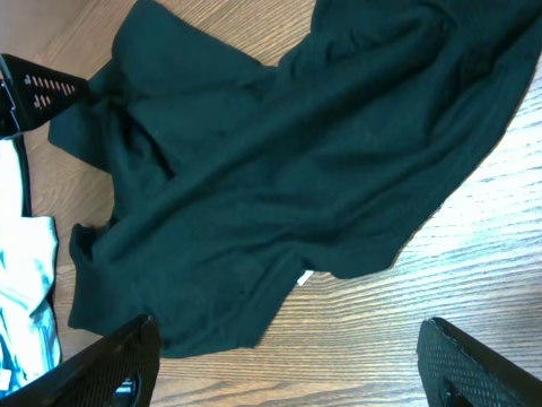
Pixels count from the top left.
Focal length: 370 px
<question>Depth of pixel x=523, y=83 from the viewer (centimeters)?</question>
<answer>22.3 centimeters</answer>
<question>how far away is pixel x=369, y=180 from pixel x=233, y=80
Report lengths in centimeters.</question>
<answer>17.9 centimeters</answer>
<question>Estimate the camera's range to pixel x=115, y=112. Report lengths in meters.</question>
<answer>0.465 meters</answer>
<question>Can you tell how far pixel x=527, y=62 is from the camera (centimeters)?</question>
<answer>22.1 centimeters</answer>
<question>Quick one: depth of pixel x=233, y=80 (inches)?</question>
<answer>14.6 inches</answer>
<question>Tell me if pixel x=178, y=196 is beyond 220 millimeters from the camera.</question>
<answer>yes</answer>
